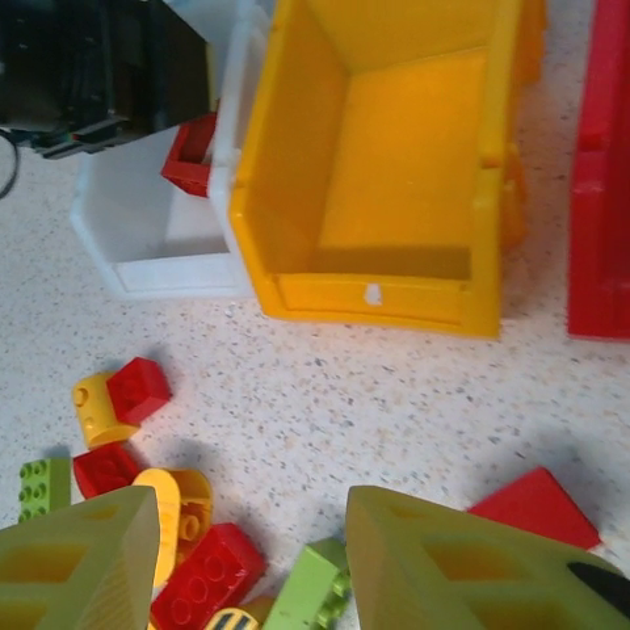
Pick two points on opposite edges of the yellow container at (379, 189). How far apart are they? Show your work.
True span ≈ 12.3 cm
Edge pixels: (246, 145), (521, 168)
Span in pixels = √((521 - 246)² + (168 - 145)²) = 276 px
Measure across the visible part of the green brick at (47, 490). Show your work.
True span ≈ 3.4 cm
Edge pixels: (21, 490), (70, 490)
Span in pixels = 70 - 21 = 49 px
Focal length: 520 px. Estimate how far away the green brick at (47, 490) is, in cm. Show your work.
Depth = focal length · true span / span in pixels = 520 · 3.4 / 49 = 36.1 cm
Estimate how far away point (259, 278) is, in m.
0.267
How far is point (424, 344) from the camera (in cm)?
26.2
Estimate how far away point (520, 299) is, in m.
0.243
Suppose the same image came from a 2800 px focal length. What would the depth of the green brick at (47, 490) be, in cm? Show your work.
Depth = focal length · true span / span in pixels = 2800 · 3.4 / 49 = 194.3 cm
